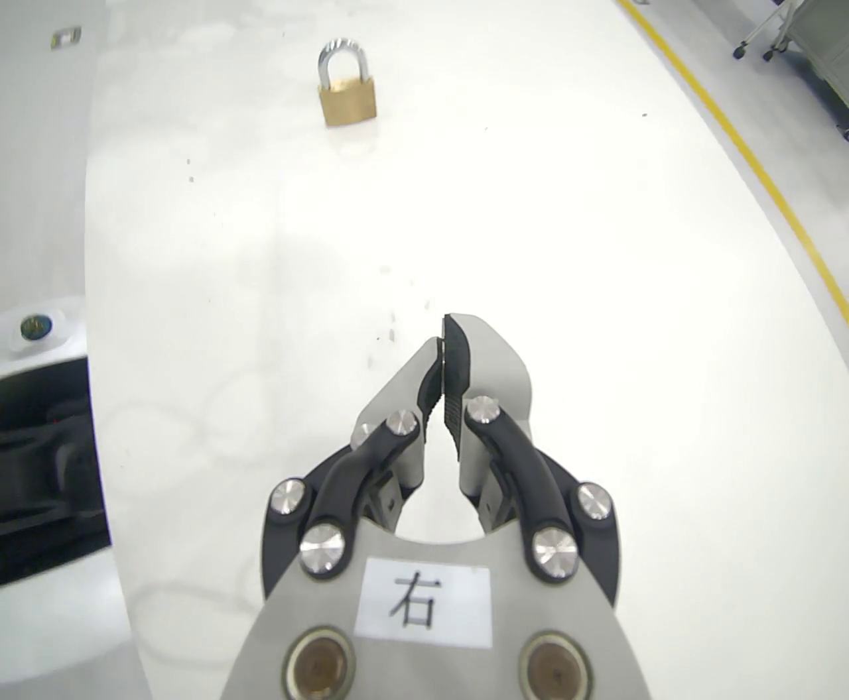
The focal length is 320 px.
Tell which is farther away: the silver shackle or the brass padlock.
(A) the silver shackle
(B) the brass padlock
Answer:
(B)
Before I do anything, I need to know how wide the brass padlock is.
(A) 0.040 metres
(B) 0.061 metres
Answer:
(A)
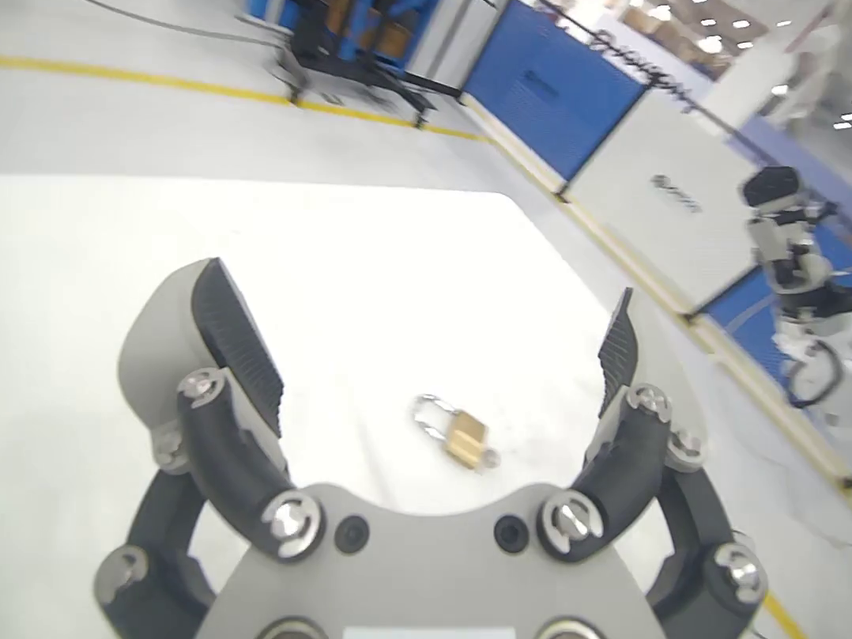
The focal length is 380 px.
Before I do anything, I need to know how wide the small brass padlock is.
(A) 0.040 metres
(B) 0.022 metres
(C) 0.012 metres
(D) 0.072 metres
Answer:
(A)
